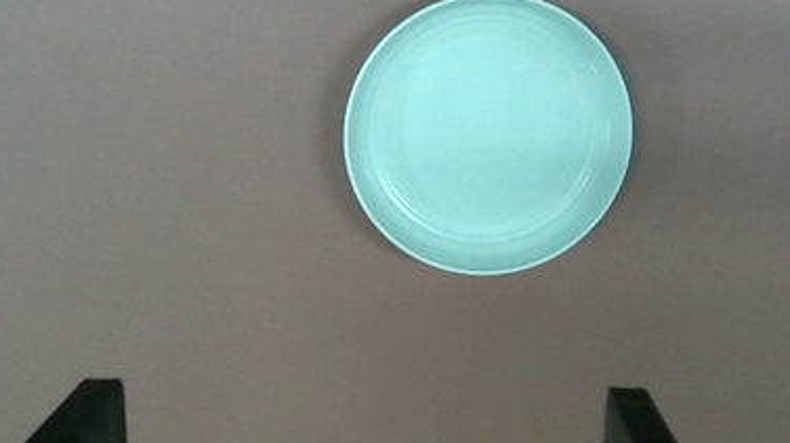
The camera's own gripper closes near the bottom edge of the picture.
How far are the tips of the gripper jaws from the mint green plate at pixel <488, 112> in centimeters?
=> 42.7cm.
